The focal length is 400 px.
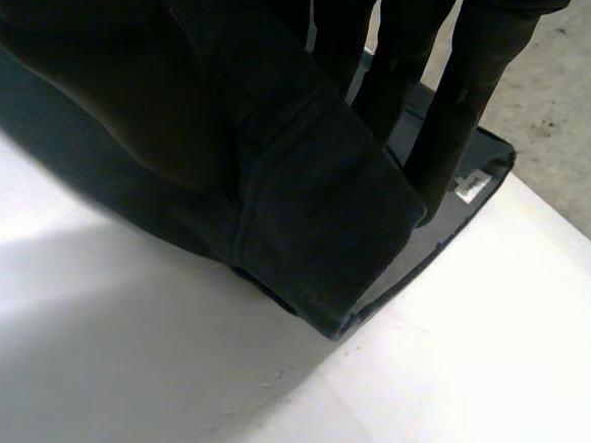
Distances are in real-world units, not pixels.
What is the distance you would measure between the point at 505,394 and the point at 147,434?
165 millimetres

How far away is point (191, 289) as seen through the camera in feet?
0.477

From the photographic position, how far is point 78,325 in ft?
0.389

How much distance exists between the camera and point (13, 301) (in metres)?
0.115

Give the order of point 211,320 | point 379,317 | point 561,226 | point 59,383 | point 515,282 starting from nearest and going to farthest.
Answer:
point 59,383
point 211,320
point 379,317
point 515,282
point 561,226

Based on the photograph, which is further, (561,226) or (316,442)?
(561,226)

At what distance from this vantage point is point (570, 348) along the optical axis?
10.17 inches

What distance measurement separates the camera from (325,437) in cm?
13.4

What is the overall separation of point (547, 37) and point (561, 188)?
0.681 ft

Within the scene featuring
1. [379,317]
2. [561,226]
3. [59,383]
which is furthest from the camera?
[561,226]

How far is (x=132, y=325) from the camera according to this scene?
12.6 centimetres

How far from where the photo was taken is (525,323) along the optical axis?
249 millimetres

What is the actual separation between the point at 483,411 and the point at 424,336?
3.9 centimetres

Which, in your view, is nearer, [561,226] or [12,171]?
[12,171]

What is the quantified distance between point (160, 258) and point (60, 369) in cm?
4.9

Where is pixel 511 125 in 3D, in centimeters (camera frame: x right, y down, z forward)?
(31.5, -14.0, 58.7)

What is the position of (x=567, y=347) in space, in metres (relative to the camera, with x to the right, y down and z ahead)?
(0.172, 0.080, 0.257)

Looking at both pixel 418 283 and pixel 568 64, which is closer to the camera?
pixel 418 283

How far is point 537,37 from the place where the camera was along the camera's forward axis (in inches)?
21.49

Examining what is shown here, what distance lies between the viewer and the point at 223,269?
0.515 feet

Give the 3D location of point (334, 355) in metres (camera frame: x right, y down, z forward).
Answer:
(0.015, 0.052, 0.157)

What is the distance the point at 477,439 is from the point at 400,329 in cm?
5.2

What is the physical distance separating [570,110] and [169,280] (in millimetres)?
600
